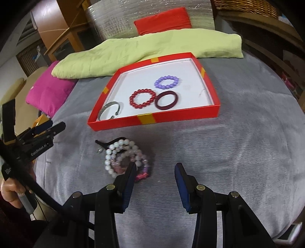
Relative to the camera, is the red box near [181, 116] nearer than the folded green cloth near [144, 51]?

Yep

is the camera less than 0.16 m away from the surface at [200, 83]

Nope

Quick one: the surface at [140, 146] nearer the lens than the surface at [213, 159]?

Nope

Estimate the distance that separates the red box near [181, 116] and the folded green cloth near [144, 51]. I need it in m. Answer in a sentence.

That's roughly 0.335 m.

How far from the camera would you say the surface at [113, 48] is in m? Answer in a sentence.

I'd say 0.396 m.

Taking the surface at [232, 141] as the reference, how far behind it is the surface at [124, 69] in depth in m? Tell me briefly.

0.219 m.

